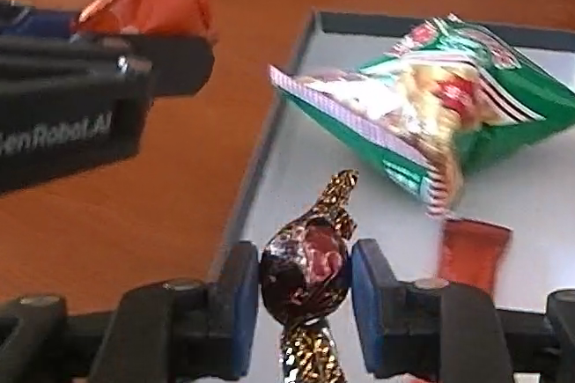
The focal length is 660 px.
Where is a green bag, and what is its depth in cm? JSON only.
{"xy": [453, 101], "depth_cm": 27.1}
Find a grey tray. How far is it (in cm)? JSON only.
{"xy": [570, 201], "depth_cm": 31.2}
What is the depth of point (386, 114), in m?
0.281
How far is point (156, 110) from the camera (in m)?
0.402
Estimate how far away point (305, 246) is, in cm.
12.7
